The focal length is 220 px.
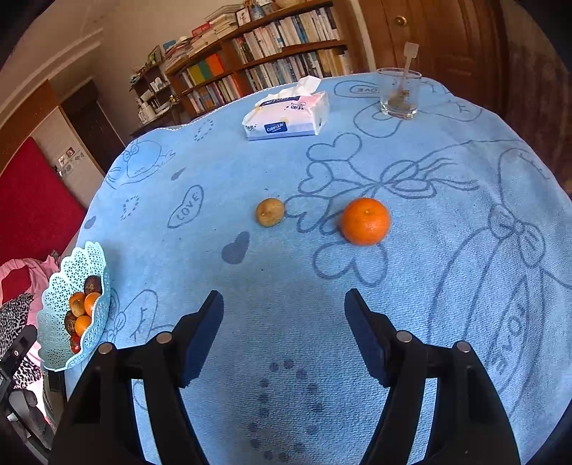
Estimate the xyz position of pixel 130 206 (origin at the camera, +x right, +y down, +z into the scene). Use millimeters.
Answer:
(-309, -58, 362)

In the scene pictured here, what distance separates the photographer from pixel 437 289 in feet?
0.425

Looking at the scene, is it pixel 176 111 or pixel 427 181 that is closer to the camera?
pixel 427 181

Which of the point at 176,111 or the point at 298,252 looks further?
the point at 176,111

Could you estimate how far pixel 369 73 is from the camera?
15.18 inches

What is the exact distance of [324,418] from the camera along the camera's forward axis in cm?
10.2

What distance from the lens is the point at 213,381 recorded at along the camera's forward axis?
0.137m

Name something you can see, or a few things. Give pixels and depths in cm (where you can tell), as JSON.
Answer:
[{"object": "small tan fruit", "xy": [270, 212], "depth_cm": 20.6}, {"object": "tissue pack", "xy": [286, 116], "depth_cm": 29.0}, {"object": "basket", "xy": [60, 286]}, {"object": "glass", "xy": [399, 93]}]

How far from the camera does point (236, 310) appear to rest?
17.5cm

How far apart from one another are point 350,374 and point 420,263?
97mm

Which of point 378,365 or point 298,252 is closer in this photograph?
point 378,365

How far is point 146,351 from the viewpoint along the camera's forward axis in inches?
2.39

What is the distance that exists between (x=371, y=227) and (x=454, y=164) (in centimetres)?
15.4

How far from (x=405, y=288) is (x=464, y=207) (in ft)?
0.347

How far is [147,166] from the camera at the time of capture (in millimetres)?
441

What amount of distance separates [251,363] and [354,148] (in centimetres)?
25.6

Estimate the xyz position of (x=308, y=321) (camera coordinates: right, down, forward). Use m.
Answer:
(0.018, 0.062, 0.151)

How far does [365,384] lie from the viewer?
110 millimetres
